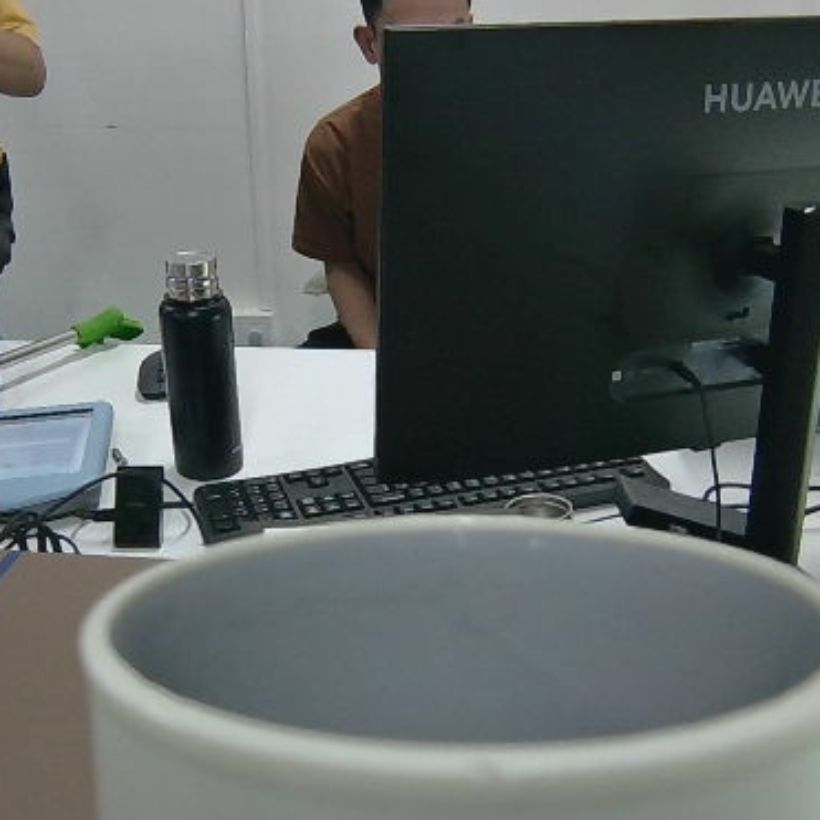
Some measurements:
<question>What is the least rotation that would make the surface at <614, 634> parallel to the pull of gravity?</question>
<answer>15 degrees</answer>
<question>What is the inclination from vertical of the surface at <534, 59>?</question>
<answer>2 degrees</answer>
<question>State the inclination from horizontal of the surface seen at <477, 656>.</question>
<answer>73 degrees</answer>
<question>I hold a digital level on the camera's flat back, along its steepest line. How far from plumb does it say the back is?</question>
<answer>23 degrees</answer>
